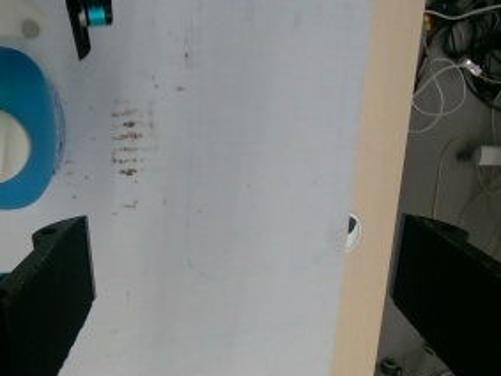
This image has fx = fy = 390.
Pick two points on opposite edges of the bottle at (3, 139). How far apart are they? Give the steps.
Actual span ≈ 8.2 cm
Opposite edges: (3, 48), (3, 208)
Span in the image = 208 − 48 = 160 px
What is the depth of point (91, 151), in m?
0.362
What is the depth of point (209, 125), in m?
0.391
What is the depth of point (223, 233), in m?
0.422
